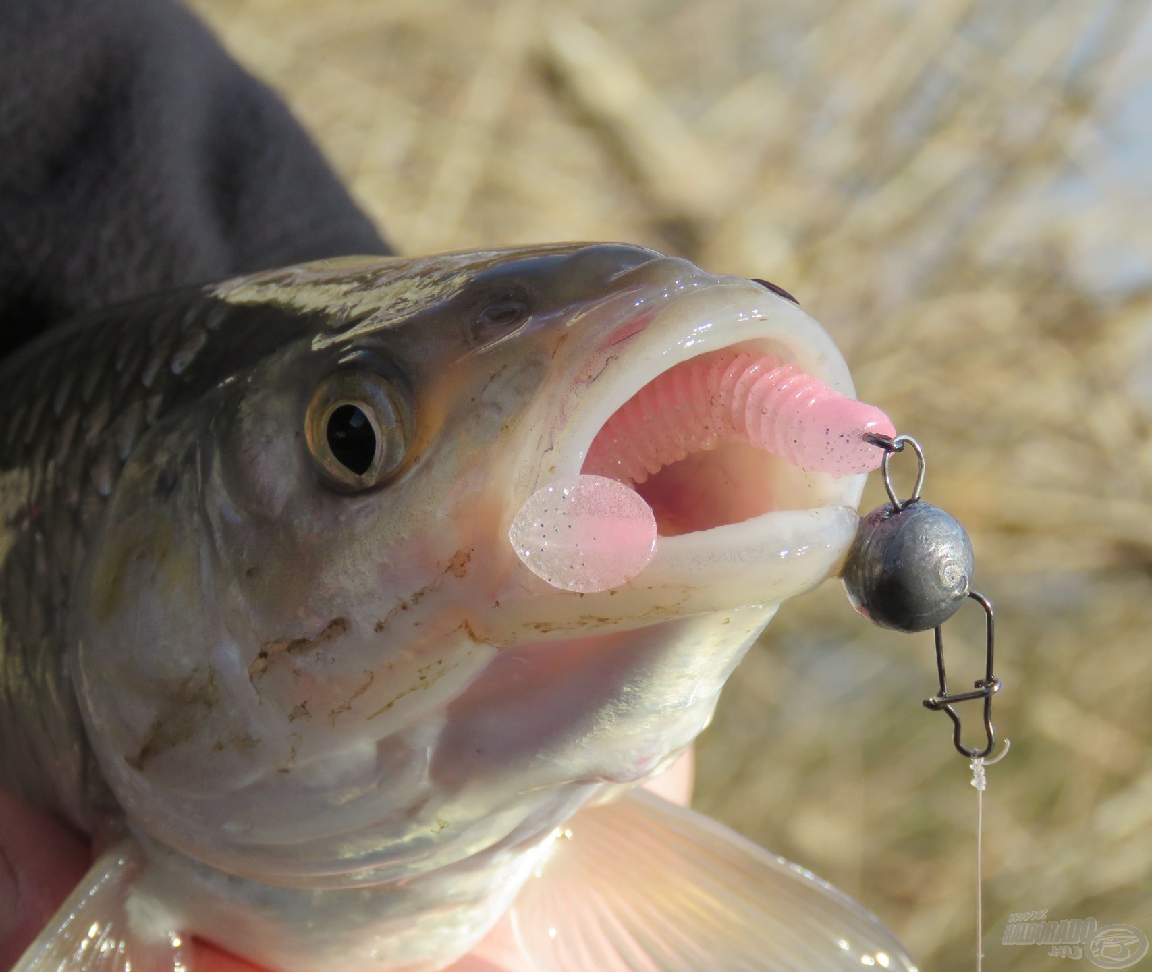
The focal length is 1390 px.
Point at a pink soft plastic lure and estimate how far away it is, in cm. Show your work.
Position in the image: (672, 430)
Endpoints: (513, 545), (827, 386)
Span in the image = √((827 - 513)² + (545 - 386)²) = 352 px
Real span ≈ 2.6 cm
Depth = focal length × real span / span in the image = 1390 × 2.6 / 352 = 10.3 cm
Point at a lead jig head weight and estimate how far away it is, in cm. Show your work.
Position in the image: (908, 557)
Endpoints: (901, 435), (912, 631)
Span in the image = √((912 - 901)² + (631 - 435)²) = 196 px
Real span ≈ 1.6 cm
Depth = focal length × real span / span in the image = 1390 × 1.6 / 196 = 11.3 cm
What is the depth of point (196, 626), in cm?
12.5
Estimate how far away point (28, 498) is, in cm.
15.2
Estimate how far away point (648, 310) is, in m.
0.10
